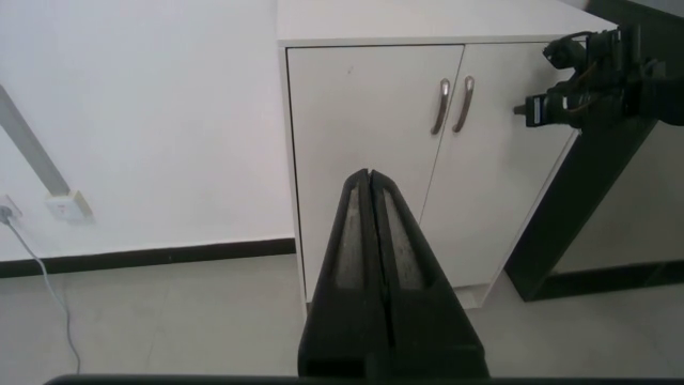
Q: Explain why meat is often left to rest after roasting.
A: Resting lets the juices settle back through the meat so that it stays moist when sliced.
Q: is the cabinet at <363, 139> further away than 22 cm from cam
(yes/no)
A: Yes.
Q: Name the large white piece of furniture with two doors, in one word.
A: Cabinet
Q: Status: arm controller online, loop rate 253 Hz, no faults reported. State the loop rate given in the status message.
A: 253 Hz
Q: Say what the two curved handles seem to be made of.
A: They seem to be made of metal.
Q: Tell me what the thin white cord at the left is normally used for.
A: It is normally used to carry electrical power or a signal to a device.
